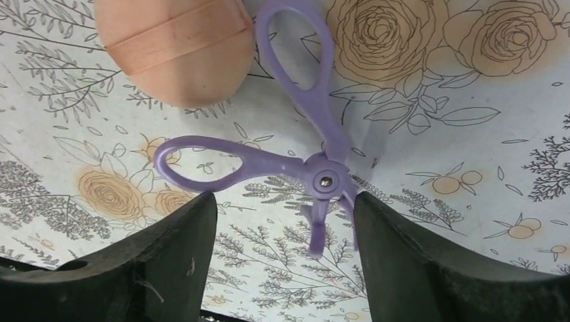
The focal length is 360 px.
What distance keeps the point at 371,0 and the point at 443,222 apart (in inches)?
4.45

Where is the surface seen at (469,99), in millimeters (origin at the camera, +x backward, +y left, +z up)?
(-133, -69, 23)

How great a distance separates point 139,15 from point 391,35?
88mm

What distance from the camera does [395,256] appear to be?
0.085m

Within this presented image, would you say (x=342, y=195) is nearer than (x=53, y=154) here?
Yes

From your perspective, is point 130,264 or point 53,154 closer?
point 130,264

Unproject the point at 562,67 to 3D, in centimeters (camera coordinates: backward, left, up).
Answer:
(-12.0, -9.5, 3.2)

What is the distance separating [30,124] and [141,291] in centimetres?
16.0

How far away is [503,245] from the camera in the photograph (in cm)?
17.8

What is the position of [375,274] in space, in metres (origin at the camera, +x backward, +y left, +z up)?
(-0.104, -0.026, -0.033)

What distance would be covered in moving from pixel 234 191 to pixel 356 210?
0.074 metres

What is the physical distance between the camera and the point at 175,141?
6.09 inches

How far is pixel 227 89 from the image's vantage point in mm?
137

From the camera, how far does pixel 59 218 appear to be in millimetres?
233

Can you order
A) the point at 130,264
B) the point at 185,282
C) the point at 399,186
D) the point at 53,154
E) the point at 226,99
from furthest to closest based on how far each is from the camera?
the point at 53,154, the point at 399,186, the point at 226,99, the point at 185,282, the point at 130,264

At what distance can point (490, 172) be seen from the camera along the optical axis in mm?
152

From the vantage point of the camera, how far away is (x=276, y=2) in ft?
0.396

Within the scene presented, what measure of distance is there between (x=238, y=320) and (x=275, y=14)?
0.235 metres

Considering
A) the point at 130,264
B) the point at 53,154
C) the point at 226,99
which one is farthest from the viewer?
the point at 53,154

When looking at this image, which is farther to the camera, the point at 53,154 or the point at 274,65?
the point at 53,154

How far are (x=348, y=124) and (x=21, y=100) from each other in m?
0.157

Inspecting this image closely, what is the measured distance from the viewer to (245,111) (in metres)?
0.155

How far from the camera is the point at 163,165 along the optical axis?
16.0 cm
